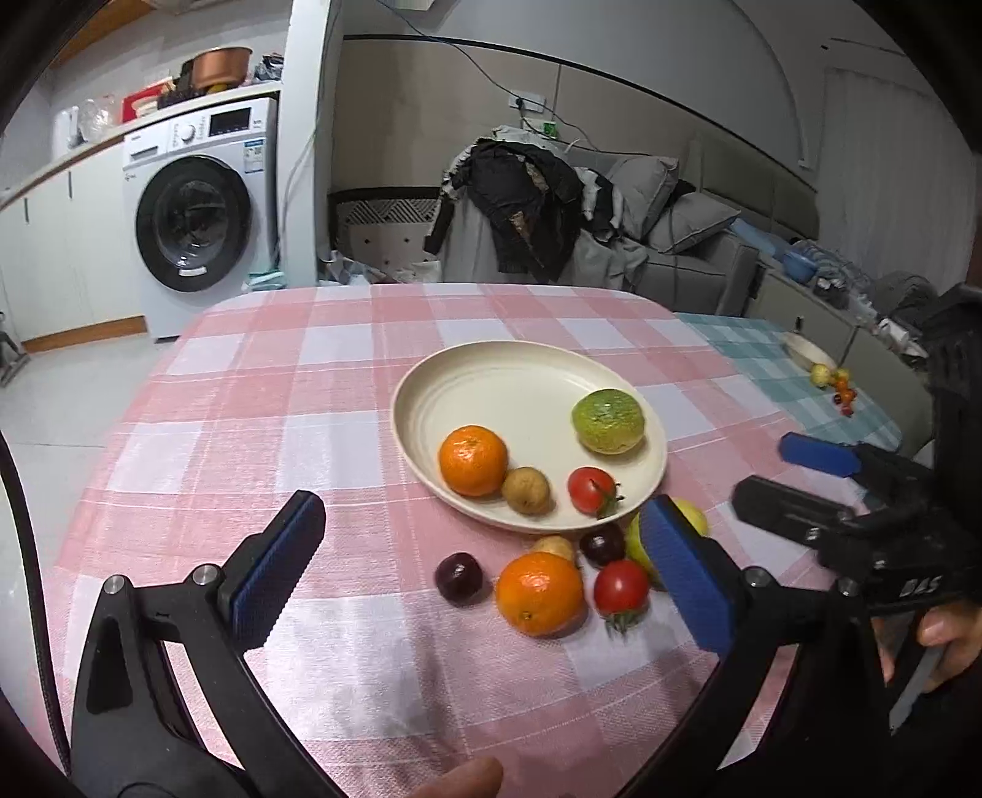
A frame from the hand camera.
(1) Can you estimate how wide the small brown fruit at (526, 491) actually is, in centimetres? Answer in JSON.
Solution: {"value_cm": 2.8}
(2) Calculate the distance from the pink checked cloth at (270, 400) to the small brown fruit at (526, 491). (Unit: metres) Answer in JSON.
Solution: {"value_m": 0.222}
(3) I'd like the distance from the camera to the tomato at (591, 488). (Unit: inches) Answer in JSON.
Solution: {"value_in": 9.0}
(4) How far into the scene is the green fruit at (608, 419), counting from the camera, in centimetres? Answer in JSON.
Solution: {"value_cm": 26.8}
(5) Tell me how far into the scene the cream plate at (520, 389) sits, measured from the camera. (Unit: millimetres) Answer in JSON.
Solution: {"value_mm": 332}
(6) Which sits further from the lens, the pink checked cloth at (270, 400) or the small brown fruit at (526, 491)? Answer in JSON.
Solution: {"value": "pink checked cloth"}
